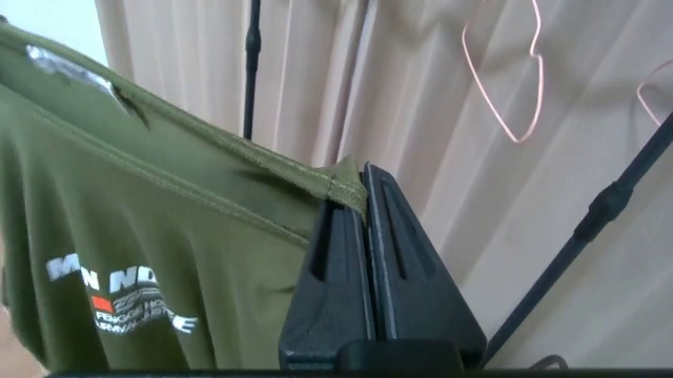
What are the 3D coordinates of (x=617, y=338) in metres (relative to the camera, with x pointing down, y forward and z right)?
(0.349, 0.799, 0.668)

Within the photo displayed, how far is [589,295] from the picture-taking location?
2.552 ft

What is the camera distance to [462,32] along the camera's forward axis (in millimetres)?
650

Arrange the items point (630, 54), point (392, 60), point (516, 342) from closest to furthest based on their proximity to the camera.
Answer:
point (630, 54)
point (392, 60)
point (516, 342)

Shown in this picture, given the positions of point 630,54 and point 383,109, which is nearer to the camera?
point 630,54

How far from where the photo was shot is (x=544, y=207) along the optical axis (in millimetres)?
729

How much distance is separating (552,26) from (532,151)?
0.758 ft

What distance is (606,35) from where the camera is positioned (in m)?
0.55

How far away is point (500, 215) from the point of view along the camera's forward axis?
31.09 inches

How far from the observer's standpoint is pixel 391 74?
77.7 cm

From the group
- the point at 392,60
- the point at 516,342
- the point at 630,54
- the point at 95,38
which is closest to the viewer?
the point at 630,54

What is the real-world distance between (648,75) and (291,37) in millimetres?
672

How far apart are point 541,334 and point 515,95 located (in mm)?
644

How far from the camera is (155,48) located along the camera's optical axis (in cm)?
112.4

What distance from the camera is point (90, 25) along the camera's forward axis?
1255 mm

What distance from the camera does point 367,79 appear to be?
0.79 metres

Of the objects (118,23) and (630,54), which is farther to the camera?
(118,23)

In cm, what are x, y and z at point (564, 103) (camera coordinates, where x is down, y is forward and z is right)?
(-16.1, 62.2, 42.2)

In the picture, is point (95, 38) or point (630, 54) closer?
point (630, 54)

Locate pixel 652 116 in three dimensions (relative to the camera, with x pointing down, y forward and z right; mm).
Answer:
(-126, 568, 534)

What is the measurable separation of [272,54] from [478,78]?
52.1cm

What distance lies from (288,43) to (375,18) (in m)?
0.21

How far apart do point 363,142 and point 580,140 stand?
46.4 cm
